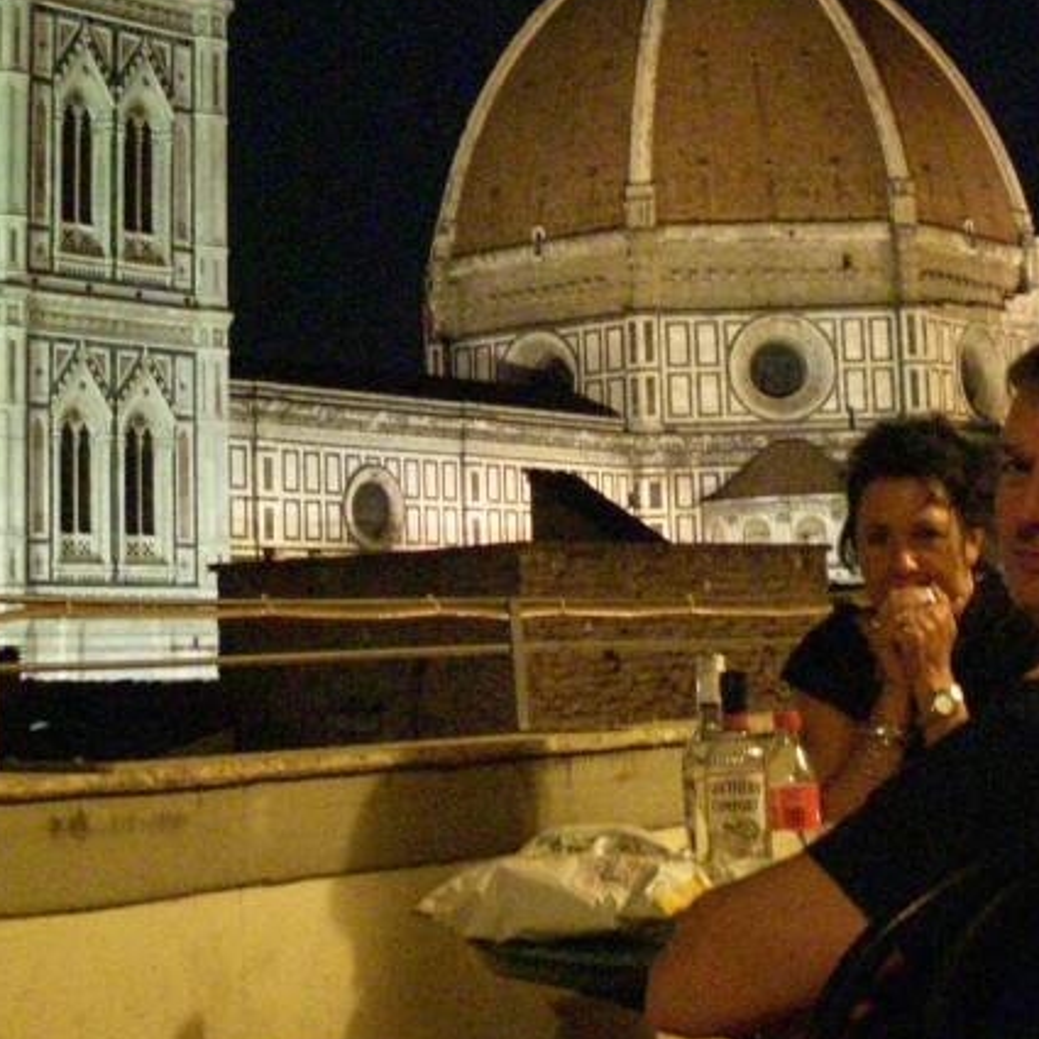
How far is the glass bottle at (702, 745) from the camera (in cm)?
253.7
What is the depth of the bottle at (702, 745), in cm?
253.7
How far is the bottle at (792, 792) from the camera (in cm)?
249.2
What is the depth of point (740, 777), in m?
2.42
